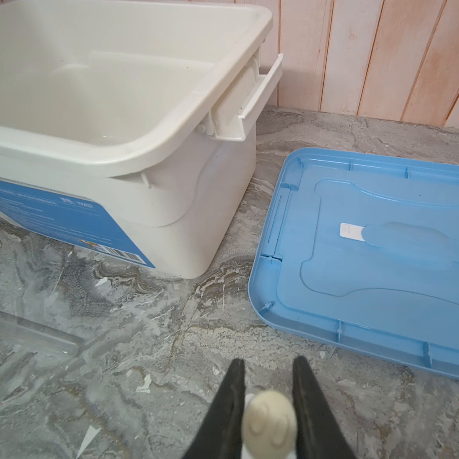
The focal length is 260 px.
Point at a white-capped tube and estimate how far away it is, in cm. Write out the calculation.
Position in the image: (268, 417)
Endpoints: (241, 424), (297, 424)
Apparent size = 297 − 241 = 56 px
True size ≈ 1.5 cm
Distance from the camera = focal length × true size ÷ apparent size = 260 × 1.5 ÷ 56 = 7.0 cm
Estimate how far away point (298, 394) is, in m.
0.076
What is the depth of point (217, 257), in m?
0.291
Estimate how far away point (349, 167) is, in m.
0.358
